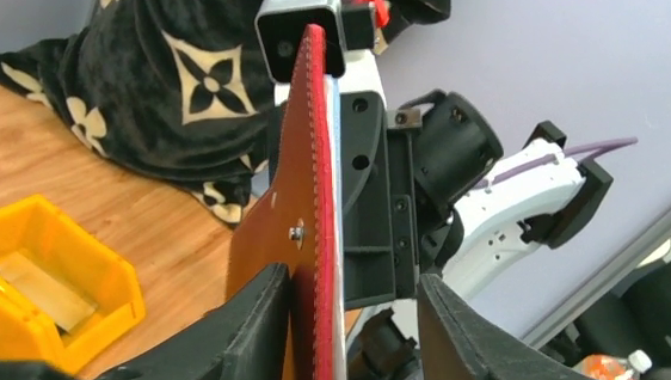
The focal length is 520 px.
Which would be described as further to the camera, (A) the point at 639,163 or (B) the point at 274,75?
(A) the point at 639,163

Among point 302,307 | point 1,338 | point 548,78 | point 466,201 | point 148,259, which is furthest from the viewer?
point 548,78

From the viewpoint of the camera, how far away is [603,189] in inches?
19.23

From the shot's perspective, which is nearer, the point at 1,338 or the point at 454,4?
the point at 1,338

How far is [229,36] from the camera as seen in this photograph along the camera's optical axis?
0.695 metres

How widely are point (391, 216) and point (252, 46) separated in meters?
0.518

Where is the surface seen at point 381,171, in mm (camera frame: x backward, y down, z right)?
(-246, -9, 22)

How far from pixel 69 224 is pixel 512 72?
64.3 centimetres

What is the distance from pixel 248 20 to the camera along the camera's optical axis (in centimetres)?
68.4

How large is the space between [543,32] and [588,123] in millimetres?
155

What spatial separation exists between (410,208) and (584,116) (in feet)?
2.113

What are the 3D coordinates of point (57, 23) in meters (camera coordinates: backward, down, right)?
(-0.941, -0.293, -0.489)

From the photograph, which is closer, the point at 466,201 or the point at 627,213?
the point at 466,201

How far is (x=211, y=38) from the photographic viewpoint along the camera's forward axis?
2.287 ft

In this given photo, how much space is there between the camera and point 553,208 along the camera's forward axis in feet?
1.672

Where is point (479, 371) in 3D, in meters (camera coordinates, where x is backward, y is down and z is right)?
(-0.075, 0.027, 0.022)

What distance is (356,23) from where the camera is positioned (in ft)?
0.882

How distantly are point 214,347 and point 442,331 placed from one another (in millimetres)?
41

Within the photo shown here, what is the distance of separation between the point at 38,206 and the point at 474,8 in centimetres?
64.0

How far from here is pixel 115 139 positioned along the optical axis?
0.793m

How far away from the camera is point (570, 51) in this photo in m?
0.751

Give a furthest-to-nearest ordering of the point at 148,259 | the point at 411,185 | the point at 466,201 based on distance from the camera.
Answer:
1. the point at 148,259
2. the point at 466,201
3. the point at 411,185

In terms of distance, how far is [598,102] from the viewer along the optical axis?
30.06 inches
